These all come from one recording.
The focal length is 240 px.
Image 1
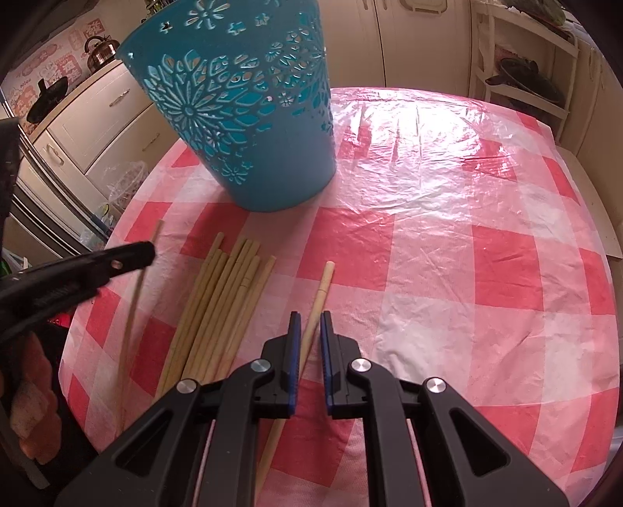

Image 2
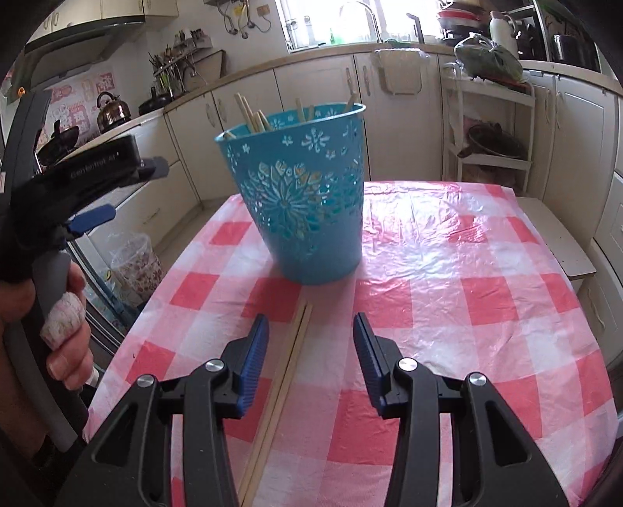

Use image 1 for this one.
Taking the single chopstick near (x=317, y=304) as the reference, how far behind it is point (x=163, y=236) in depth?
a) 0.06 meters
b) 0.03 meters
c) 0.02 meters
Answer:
a)
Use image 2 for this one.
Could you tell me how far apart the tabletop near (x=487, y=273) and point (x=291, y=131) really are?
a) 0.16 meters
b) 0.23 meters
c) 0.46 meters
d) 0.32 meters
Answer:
b)
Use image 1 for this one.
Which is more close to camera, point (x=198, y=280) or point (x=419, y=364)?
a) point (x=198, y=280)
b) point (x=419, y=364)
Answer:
b)
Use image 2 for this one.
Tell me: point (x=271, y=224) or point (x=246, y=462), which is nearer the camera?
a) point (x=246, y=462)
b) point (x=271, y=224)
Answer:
a)
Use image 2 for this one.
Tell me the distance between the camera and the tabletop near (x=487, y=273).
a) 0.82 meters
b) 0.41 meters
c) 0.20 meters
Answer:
c)
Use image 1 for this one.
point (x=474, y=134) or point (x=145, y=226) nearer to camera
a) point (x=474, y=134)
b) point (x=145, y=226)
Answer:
a)
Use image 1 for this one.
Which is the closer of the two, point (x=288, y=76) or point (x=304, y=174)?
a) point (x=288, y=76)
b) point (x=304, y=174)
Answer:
a)
